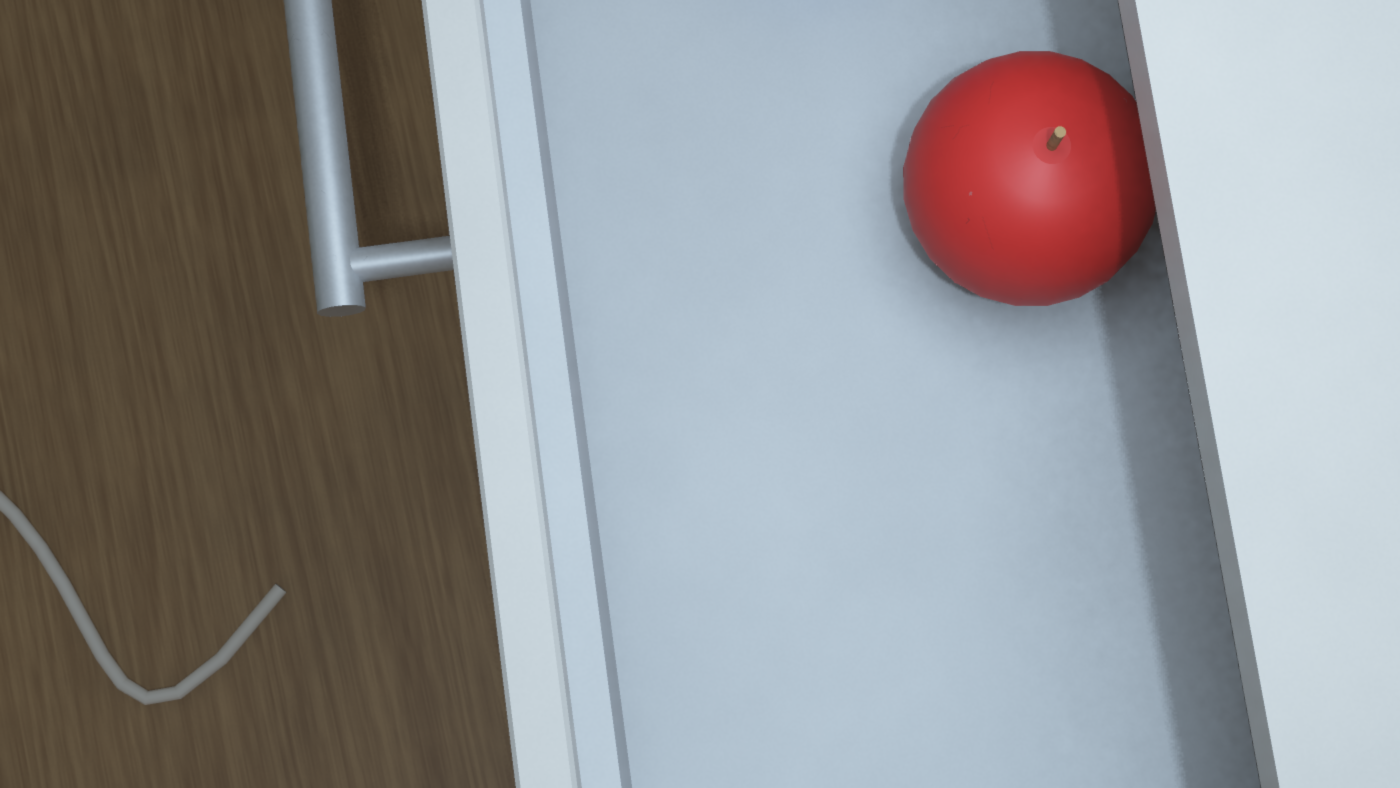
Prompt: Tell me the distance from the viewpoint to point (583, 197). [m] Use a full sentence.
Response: Point (583, 197) sits 0.493 m from the camera.

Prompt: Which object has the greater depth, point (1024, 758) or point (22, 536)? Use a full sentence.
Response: Seen from the camera, of point (1024, 758) and point (22, 536) the further one is point (22, 536).

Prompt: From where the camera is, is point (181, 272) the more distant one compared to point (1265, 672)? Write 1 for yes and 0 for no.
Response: 1

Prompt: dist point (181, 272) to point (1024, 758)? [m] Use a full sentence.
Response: In the real scene, point (181, 272) and point (1024, 758) are separated by 0.474 m, point to point.

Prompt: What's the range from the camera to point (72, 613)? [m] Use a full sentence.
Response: Looking through the camera, point (72, 613) is about 0.788 m away.

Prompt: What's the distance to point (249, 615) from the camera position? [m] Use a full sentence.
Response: The range from the camera to point (249, 615) is 0.788 m.

